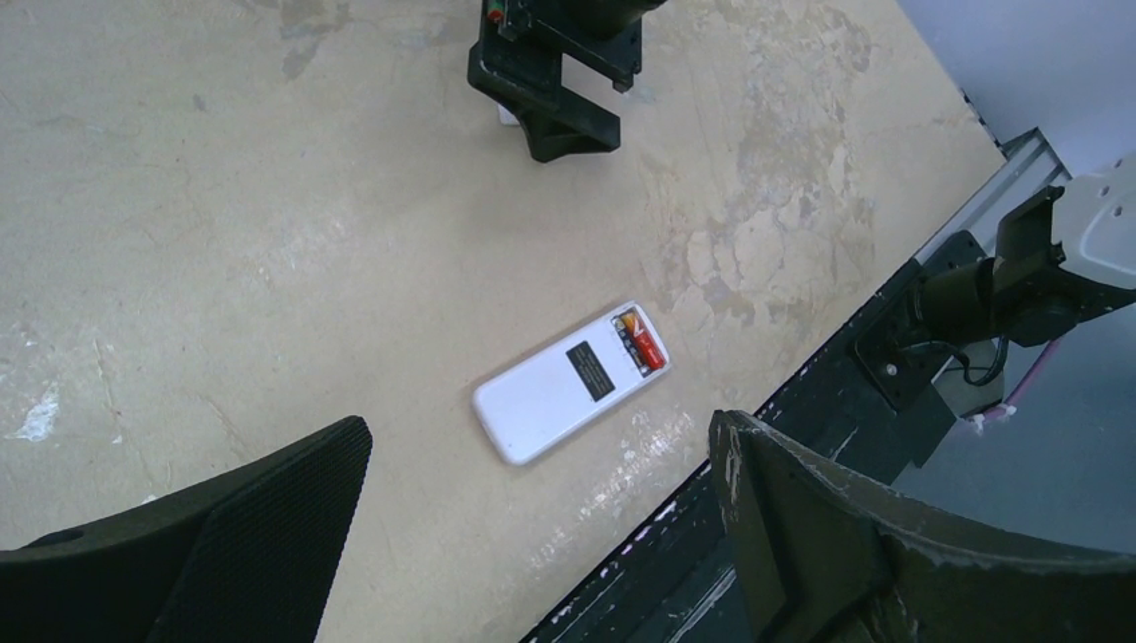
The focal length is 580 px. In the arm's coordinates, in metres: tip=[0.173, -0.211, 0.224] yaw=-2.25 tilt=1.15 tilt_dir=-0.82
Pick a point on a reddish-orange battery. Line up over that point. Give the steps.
Reddish-orange battery: pixel (645, 342)
Spot straight below the gripper: (449, 462)
Gap right in the picture ~ 0.123 m
Gap up in the picture ~ 0.081 m
Picture right, in the arm's axes = (cos(yaw), sin(yaw)) = (cos(-2.25), sin(-2.25)) = (-0.628, -0.778)
Picture up, in the arm's axes = (-sin(yaw), cos(yaw)) = (0.778, -0.628)
Move = gap right * picture right + gap up * picture up = 0.123 * (-0.628, -0.778) + 0.081 * (0.778, -0.628) = (-0.014, -0.147) m
Target = tip + move = (0.173, -0.211) + (-0.014, -0.147) = (0.159, -0.358) m
Distance to move = sqrt((-0.014)**2 + (-0.147)**2) = 0.148 m
Lined up before the move (within 0.02 m)? 0.148 >= 0.02, so no
